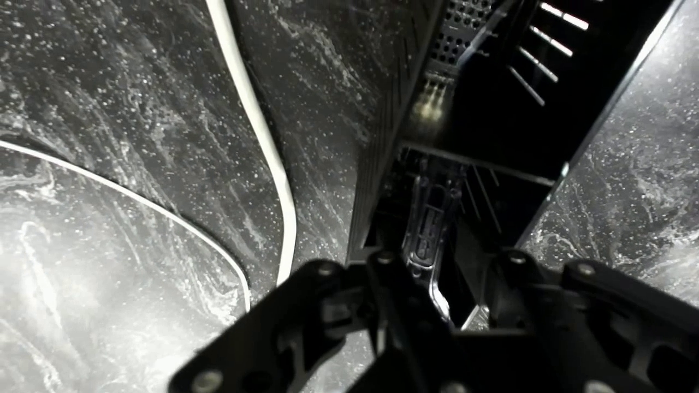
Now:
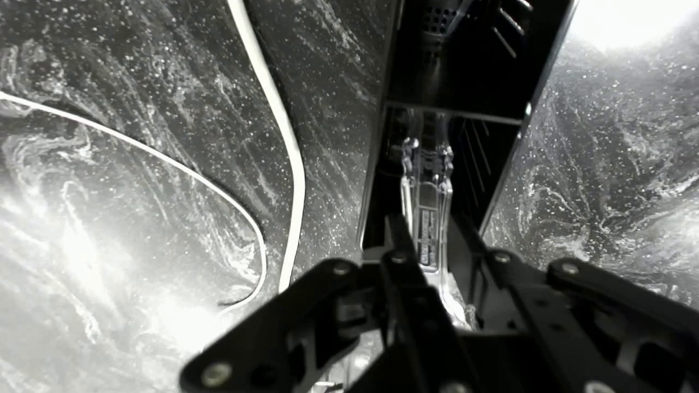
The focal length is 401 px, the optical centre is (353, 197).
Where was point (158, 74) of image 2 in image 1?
[135, 109]
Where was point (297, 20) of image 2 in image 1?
[293, 55]
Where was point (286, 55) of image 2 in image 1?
[280, 92]
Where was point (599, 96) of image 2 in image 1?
[614, 142]
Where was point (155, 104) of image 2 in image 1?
[130, 141]
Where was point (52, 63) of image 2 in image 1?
[12, 94]
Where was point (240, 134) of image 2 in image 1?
[226, 174]
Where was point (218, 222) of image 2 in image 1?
[197, 267]
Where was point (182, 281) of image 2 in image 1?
[155, 328]
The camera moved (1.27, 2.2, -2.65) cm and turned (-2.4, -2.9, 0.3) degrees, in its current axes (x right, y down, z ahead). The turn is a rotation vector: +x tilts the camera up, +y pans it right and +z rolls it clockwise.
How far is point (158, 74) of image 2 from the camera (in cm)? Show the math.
Match in image 1: (135, 109)
Lens distortion: small
Corrected for the turn = (135, 109) rotated by (2.4, 2.9, -0.3) degrees = (158, 95)
Disparity in y = 95 - 74 = 21 px
Pixels from centre = 95 - 197 = -102 px
Depth = (focal length * move down - pixels from centre * move ahead) / disparity = (401 * 2.2 - (-102) * (-2.65)) / 21 = (882.2 - 270.3) / 21 = 611.9 / 21 = 29.1 cm
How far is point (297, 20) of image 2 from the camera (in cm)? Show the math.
Match in image 1: (293, 55)
Lens distortion: small
Corrected for the turn = (293, 55) rotated by (2.4, 2.9, -0.3) degrees = (312, 37)
Disparity in y = 37 - 20 = 17 px
Pixels from centre = 37 - 197 = -160 px
Depth = (focal length * move down - pixels from centre * move ahead) / disparity = (401 * 2.2 - (-160) * (-2.65)) / 17 = (882.2 - 424) / 17 = 458.2 / 17 = 27.0 cm
